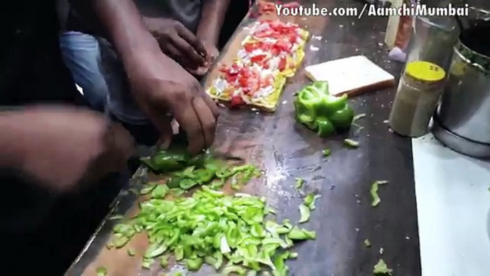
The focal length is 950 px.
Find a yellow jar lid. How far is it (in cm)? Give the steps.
Position in the image: (425, 71)
Edge pixels: (406, 68), (445, 75)
Apparent size = sqrt((445 - 406)^2 + (75 - 68)^2) = 40 px
Physical size ≈ 5.6 cm
Depth = focal length * physical size / apparent size = 950 * 5.6 / 40 = 133.0 cm
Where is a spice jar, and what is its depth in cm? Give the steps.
Position in the image: (416, 98)
Edge pixels: (403, 135), (429, 62)
Apparent size = sqrt((429 - 403)^2 + (135 - 62)^2) = 77 px
Physical size ≈ 10.9 cm
Depth = focal length * physical size / apparent size = 950 * 10.9 / 77 = 134.5 cm
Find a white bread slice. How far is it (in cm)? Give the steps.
Position in the image: (350, 75)
Edge pixels: (306, 72), (394, 78)
Apparent size = sqrt((394 - 306)^2 + (78 - 72)^2) = 88 px
Physical size ≈ 13.8 cm
Depth = focal length * physical size / apparent size = 950 * 13.8 / 88 = 149.0 cm
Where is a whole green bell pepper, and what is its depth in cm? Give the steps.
Position in the image: (323, 109)
Edge pixels: (296, 95), (350, 125)
Apparent size = sqrt((350 - 296)^2 + (125 - 95)^2) = 62 px
Physical size ≈ 8.8 cm
Depth = focal length * physical size / apparent size = 950 * 8.8 / 62 = 134.8 cm
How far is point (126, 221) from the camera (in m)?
1.20
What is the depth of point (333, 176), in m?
1.28
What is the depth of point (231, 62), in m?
1.51
